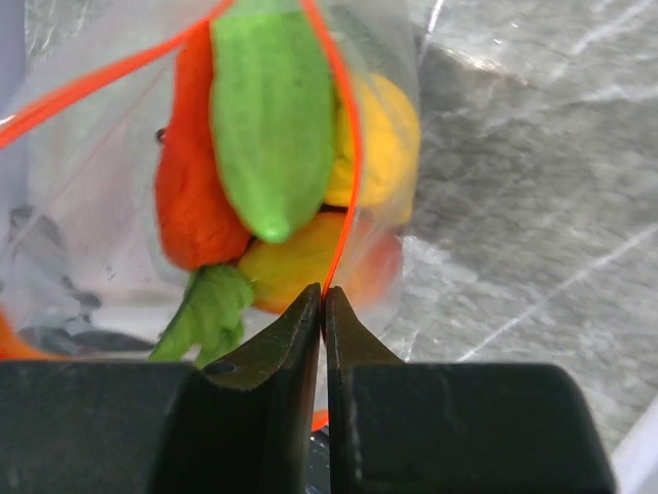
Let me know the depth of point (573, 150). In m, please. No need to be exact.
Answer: 0.25 m or so.
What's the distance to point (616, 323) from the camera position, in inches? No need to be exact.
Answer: Close to 10 in.
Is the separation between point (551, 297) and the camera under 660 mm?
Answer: yes
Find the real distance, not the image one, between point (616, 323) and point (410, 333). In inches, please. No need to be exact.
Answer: 6 in or so.
